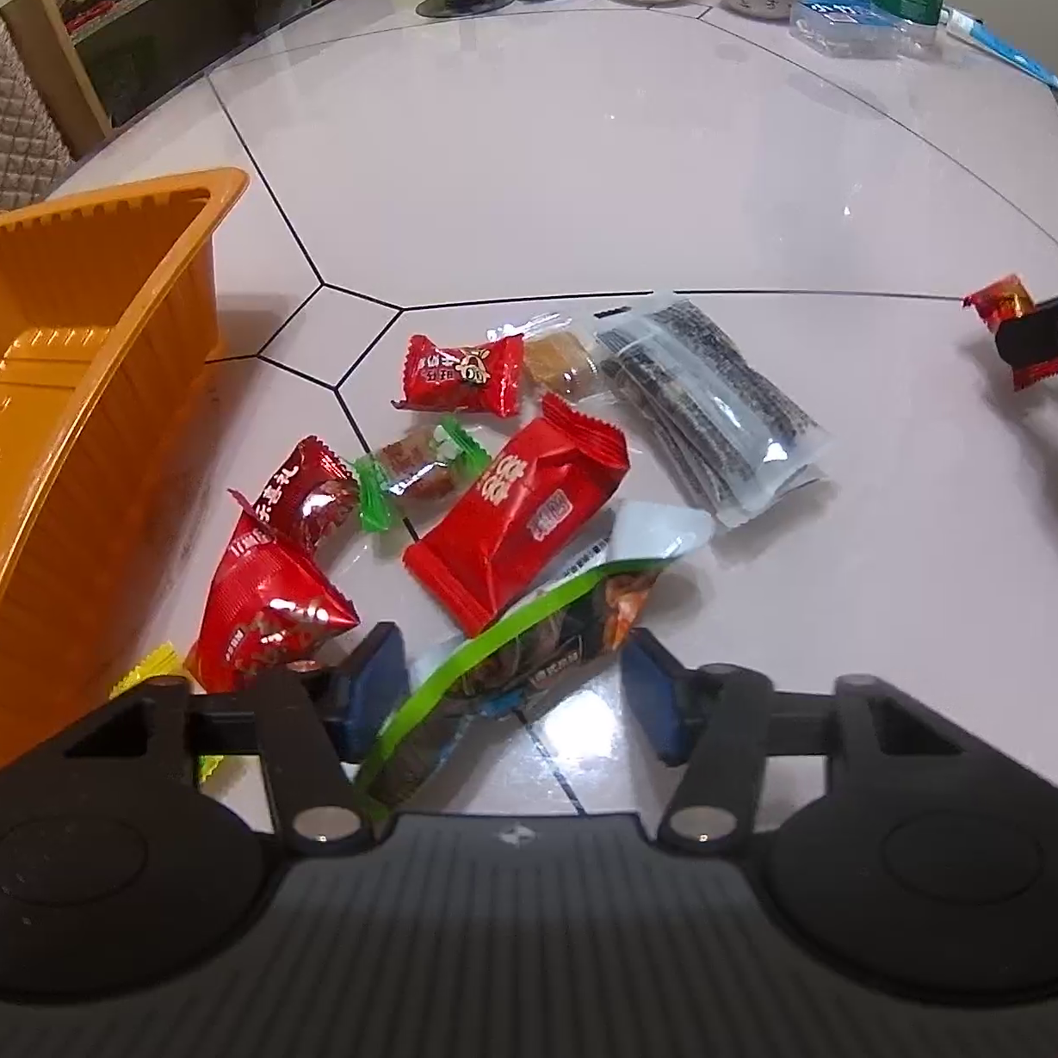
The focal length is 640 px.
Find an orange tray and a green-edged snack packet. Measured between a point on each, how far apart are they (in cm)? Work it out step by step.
Orange tray: at (13, 418), depth ≈ 24.4 cm
Green-edged snack packet: at (438, 457), depth ≈ 19.2 cm
Gap across the image ≈ 22.6 cm
Depth gap = 24.4 − 19.2 = 5.2 cm
Straight-line distance = √(gap across the image² + depth gap²) = √(22.6² + 5.2²) = 23.2 cm
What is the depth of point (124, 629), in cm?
19.0
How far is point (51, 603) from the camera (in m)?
0.160
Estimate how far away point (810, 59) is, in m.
0.368
